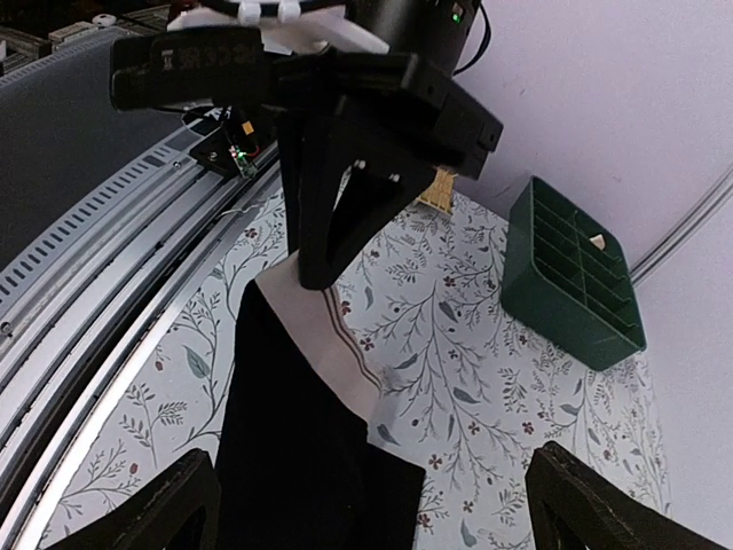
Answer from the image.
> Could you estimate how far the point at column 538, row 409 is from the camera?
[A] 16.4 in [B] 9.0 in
A
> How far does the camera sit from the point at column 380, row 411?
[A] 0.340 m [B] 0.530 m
A
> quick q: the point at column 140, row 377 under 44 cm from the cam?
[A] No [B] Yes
B
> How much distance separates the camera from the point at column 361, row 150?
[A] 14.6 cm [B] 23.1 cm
A
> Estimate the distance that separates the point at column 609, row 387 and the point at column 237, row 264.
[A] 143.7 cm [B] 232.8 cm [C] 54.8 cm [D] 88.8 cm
C
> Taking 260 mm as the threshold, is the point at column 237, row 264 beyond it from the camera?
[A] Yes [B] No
A
